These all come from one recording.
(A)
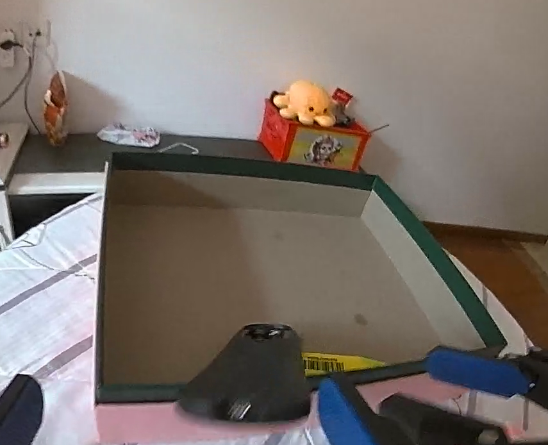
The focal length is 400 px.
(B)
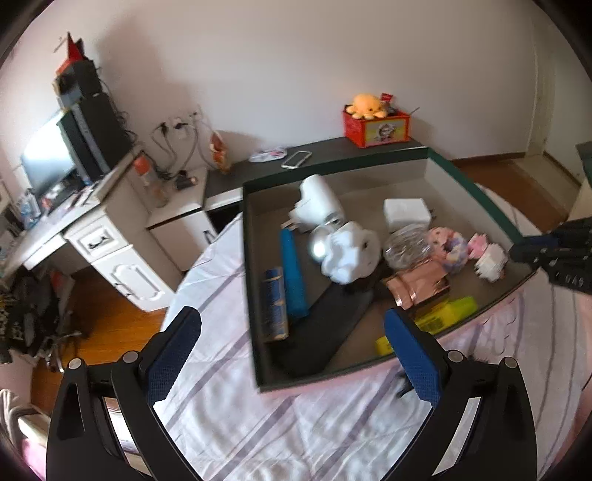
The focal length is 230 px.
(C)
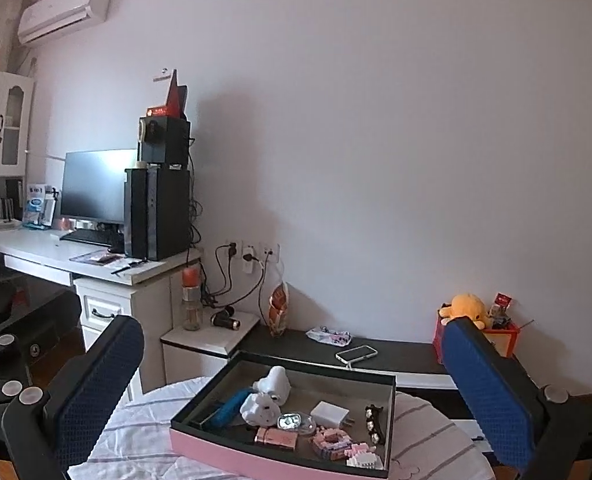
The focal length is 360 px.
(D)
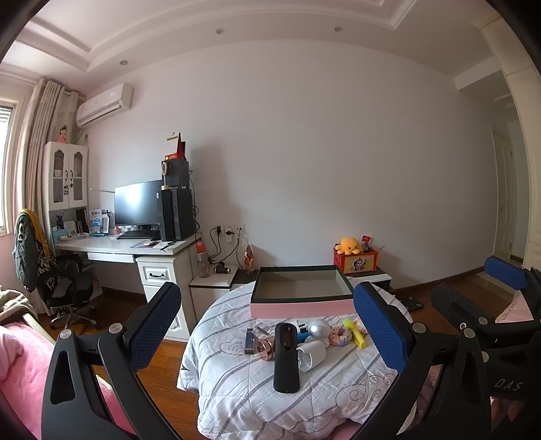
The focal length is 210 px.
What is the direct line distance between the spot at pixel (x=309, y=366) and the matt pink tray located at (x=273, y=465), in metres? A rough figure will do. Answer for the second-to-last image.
Approx. 0.2 meters.
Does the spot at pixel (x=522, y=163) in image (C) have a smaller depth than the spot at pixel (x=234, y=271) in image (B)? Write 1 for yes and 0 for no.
0
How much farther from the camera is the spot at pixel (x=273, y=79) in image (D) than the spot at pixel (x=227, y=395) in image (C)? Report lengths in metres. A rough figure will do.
1.0 meters.
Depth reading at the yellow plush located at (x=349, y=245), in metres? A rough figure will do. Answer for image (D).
Approx. 1.5 meters.
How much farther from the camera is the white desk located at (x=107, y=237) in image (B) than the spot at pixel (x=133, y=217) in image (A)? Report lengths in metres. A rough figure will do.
0.4 meters.
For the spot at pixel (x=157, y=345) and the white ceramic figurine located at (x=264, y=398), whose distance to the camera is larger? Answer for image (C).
The spot at pixel (x=157, y=345).
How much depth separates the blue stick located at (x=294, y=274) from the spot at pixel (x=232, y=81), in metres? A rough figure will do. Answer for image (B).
Approx. 0.7 meters.
